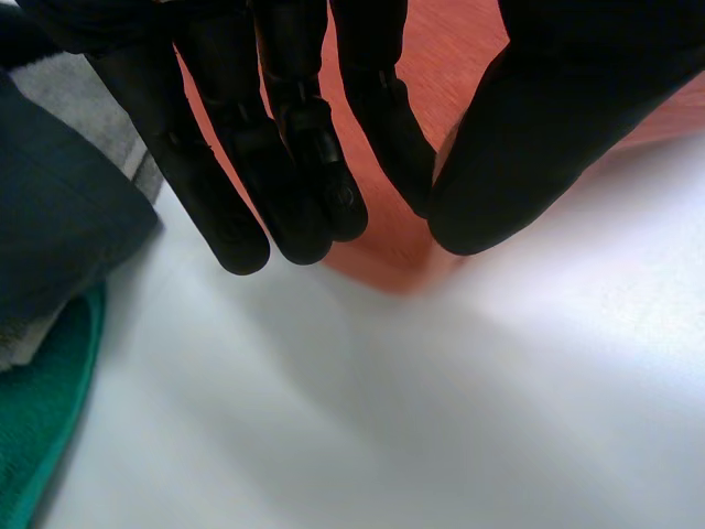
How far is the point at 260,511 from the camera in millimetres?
201

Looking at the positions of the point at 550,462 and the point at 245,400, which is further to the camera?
the point at 245,400

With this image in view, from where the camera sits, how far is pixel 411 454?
0.625 ft

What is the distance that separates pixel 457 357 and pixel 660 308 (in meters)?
0.09

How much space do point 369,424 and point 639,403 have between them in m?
0.11

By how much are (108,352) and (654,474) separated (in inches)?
10.47

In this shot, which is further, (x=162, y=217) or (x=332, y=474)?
(x=162, y=217)

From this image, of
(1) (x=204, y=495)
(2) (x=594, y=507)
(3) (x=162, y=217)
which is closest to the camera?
(2) (x=594, y=507)

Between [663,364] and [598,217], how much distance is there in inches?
2.63

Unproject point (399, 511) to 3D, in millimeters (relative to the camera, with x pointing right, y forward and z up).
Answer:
(20, 187, -106)

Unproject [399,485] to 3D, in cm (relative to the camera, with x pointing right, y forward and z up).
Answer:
(2.0, 18.9, -9.6)

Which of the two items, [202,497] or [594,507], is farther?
[202,497]

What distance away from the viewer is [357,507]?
191mm

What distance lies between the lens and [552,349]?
186 millimetres

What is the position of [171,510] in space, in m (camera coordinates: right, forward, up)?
(-0.090, 0.211, -0.119)

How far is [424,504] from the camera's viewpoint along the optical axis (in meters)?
0.18

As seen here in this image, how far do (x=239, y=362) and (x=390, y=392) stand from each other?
0.258 feet

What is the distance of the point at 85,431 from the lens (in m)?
0.23

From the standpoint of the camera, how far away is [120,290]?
0.24 m

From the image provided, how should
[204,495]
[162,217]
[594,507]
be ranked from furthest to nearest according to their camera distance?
[162,217], [204,495], [594,507]

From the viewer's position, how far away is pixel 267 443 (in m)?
0.21

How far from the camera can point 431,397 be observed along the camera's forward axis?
0.19m
